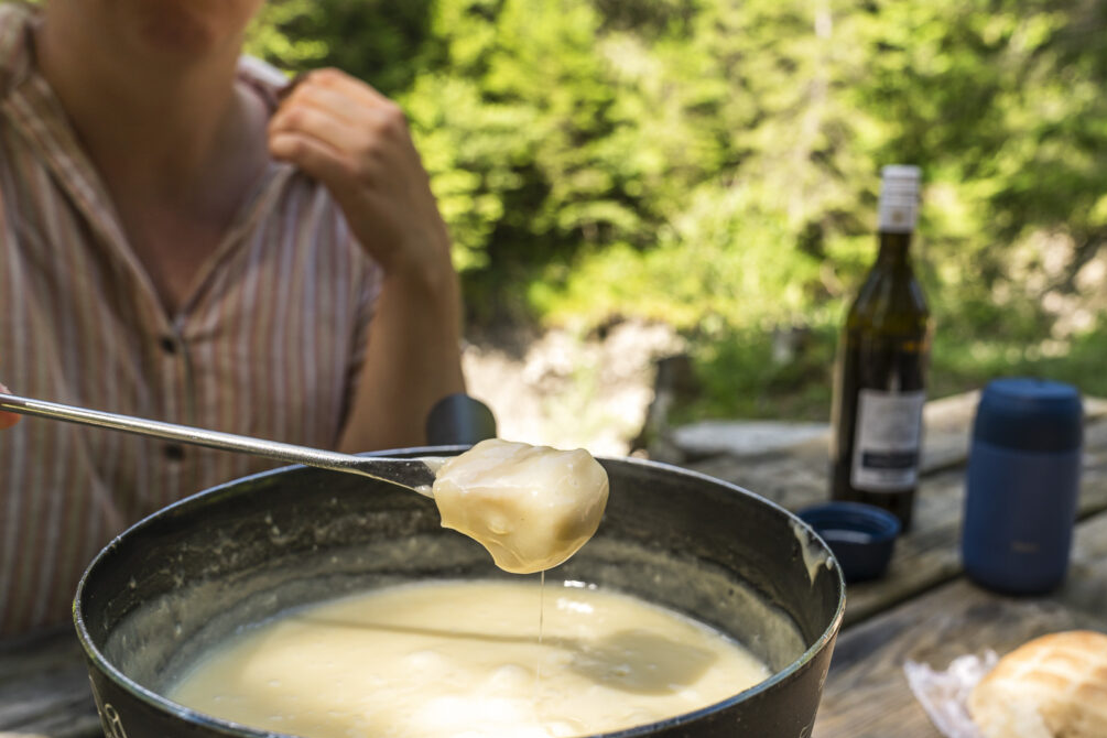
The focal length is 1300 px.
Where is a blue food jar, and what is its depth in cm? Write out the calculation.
Pixel: (1023, 486)
Edges: (1010, 592), (1033, 381)
Size in pixels = sqrt((1033 - 1010)^2 + (592 - 381)^2) = 212 px
Actual size: about 15.6 cm
Distance from the camera = focal length * actual size / size in pixels = 1300 * 15.6 / 212 = 95.7 cm
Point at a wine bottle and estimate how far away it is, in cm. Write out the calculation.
Pixel: (885, 366)
Edges: (871, 503), (900, 165)
Size in pixels = sqrt((900 - 871)^2 + (503 - 165)^2) = 339 px
Actual size: about 27.4 cm
Distance from the camera = focal length * actual size / size in pixels = 1300 * 27.4 / 339 = 105.1 cm
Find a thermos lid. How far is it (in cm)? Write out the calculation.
Pixel: (1030, 415)
Edges: (978, 411), (1082, 419)
Size in pixels = sqrt((1082 - 978)^2 + (419 - 411)^2) = 104 px
Actual size: about 7.5 cm
Distance from the camera = focal length * actual size / size in pixels = 1300 * 7.5 / 104 = 93.8 cm
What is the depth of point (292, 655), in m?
0.674
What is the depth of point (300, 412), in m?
1.105
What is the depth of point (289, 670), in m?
0.662
